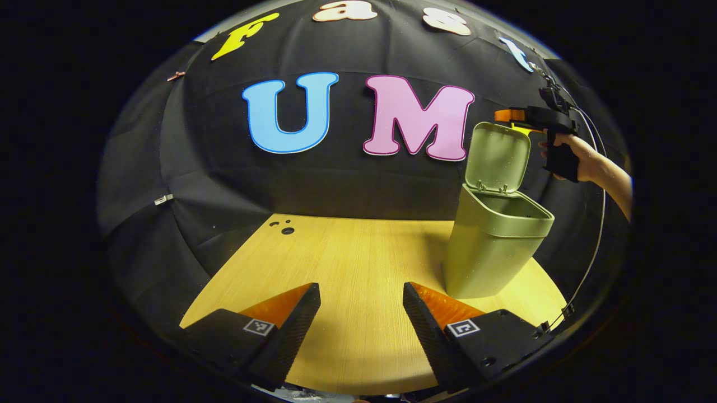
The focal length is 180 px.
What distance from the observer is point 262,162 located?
21.60 inches

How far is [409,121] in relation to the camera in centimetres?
46.1

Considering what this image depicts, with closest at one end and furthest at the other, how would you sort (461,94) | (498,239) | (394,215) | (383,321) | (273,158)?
(498,239), (383,321), (461,94), (273,158), (394,215)

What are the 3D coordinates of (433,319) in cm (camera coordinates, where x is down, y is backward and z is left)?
(7.7, -8.0, -4.4)

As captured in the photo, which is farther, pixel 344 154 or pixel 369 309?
pixel 344 154

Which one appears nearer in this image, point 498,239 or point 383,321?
point 498,239

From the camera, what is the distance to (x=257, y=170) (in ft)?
1.882

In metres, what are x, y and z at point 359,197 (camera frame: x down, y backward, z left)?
(-0.038, -0.646, 0.001)

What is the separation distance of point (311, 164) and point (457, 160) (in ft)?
1.594

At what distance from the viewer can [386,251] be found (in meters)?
0.556

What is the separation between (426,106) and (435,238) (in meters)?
0.514

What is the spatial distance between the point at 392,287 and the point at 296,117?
1.998ft

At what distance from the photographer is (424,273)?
45.6cm

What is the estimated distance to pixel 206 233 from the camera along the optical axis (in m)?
0.590

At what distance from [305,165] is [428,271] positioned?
21.29 inches

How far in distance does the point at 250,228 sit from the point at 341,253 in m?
0.448

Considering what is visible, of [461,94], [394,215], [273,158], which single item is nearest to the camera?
[461,94]

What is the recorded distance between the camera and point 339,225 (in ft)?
2.309

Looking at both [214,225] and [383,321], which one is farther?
[214,225]

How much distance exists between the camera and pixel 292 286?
39.9cm

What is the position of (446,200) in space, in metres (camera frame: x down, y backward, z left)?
(-0.026, -0.604, -0.319)

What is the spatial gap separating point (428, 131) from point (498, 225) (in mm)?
377

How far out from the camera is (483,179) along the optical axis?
1.250ft
